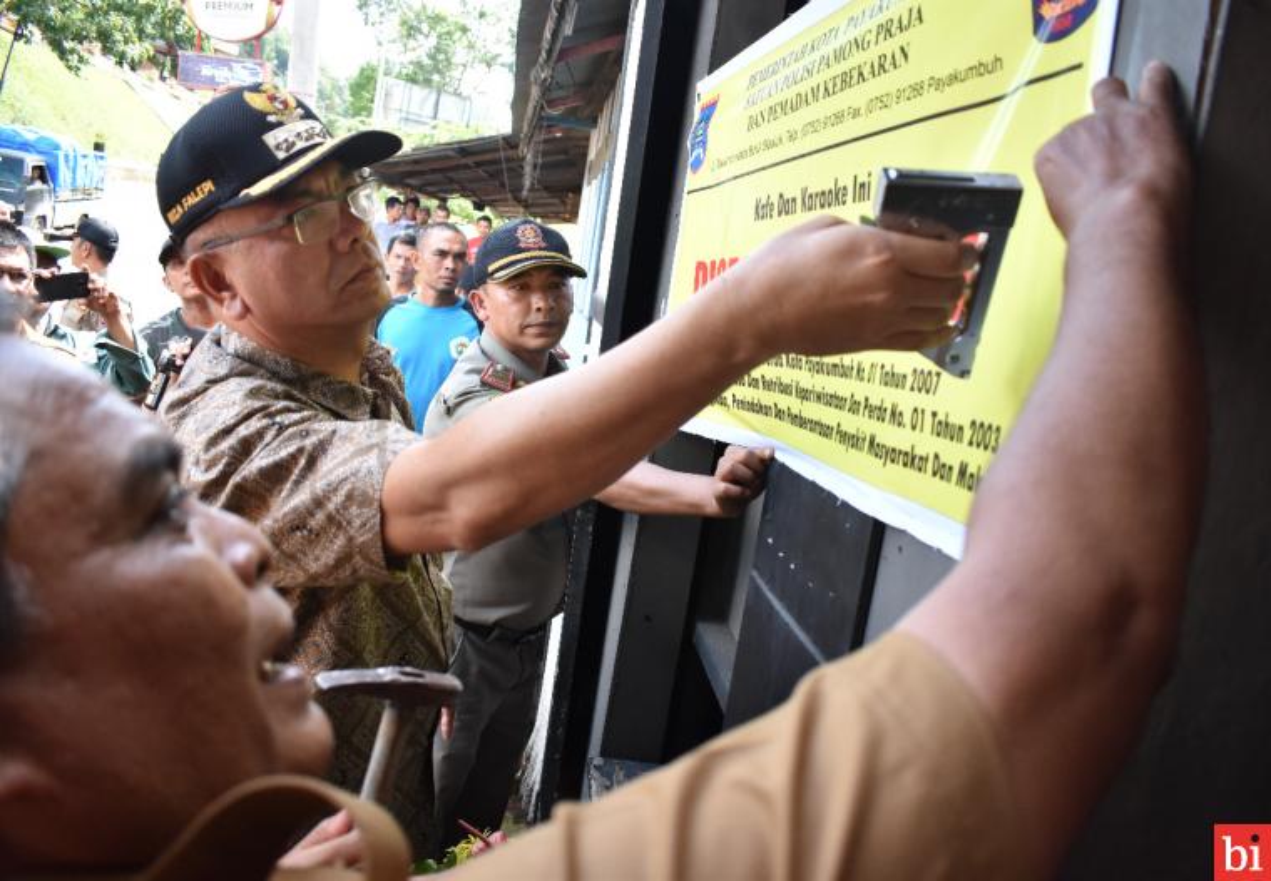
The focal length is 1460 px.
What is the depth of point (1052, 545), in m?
0.748
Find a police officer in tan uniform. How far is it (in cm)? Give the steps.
Location: (539, 550)
Opposite edges: (489, 826), (564, 239)
Size in pixels = sqrt((564 - 489)^2 + (826 - 239)^2) = 592 px
Actual size ≈ 95.3 cm
Depth = focal length * actual size / size in pixels = 1460 * 95.3 / 592 = 235.0 cm
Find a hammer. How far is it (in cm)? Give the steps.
Location: (395, 704)
Opposite edges: (362, 796), (405, 667)
Size in pixels = sqrt((405 - 362)^2 + (796 - 667)^2) = 136 px
Actual size ≈ 10.5 cm
Depth = focal length * actual size / size in pixels = 1460 * 10.5 / 136 = 112.7 cm
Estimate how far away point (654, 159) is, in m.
1.960
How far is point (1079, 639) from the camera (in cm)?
73.8
